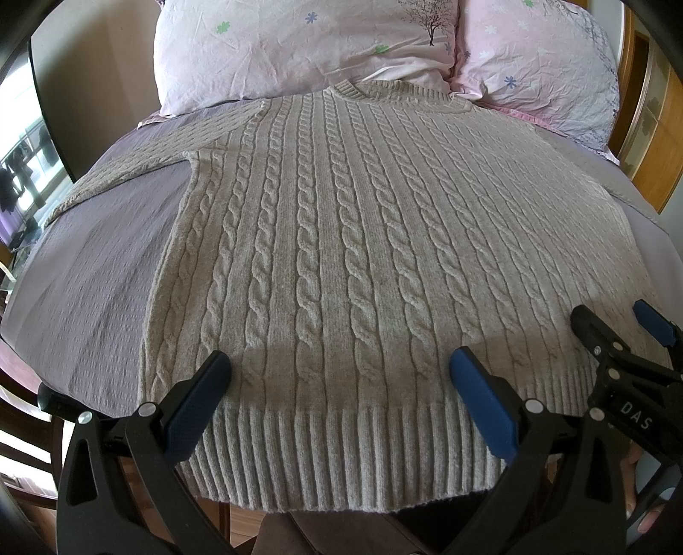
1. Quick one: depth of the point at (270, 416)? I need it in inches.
It's about 3.7 in away.
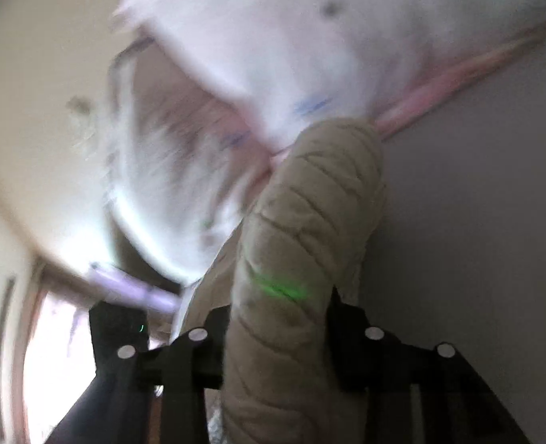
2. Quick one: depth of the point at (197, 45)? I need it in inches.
It's about 5.9 in away.
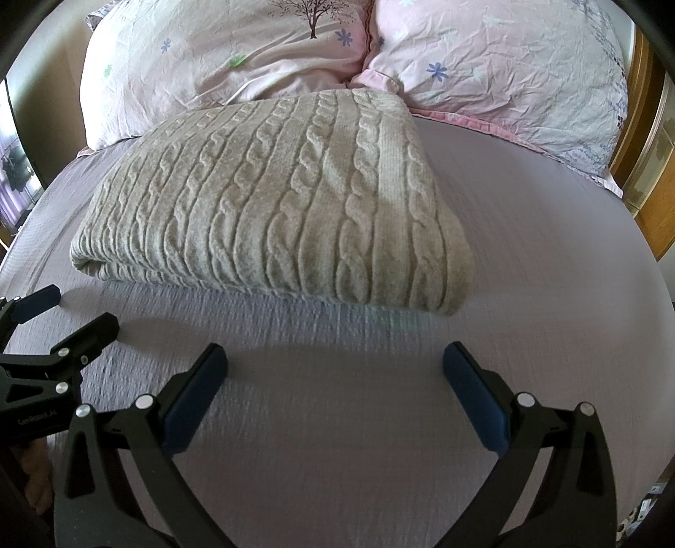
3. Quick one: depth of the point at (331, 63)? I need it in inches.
It's about 7.9 in away.
